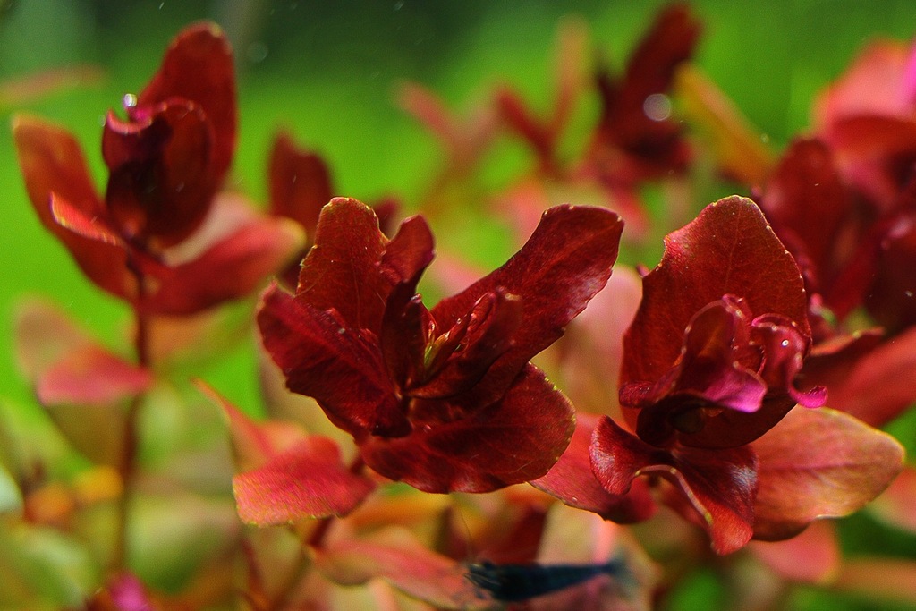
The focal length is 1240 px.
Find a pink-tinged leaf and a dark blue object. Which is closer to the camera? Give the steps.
Pink-tinged leaf: pixel (480, 442), depth ≈ 13.7 cm
Dark blue object: pixel (535, 577), depth ≈ 16.2 cm
Comparison: 13.7 < 16.2
Closer: pink-tinged leaf
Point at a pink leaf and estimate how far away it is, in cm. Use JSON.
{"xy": [819, 470], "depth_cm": 14.7}
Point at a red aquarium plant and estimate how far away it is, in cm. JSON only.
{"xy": [439, 352], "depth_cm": 13.4}
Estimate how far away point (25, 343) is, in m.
0.208
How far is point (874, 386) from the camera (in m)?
0.173
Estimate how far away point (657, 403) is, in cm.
13.5
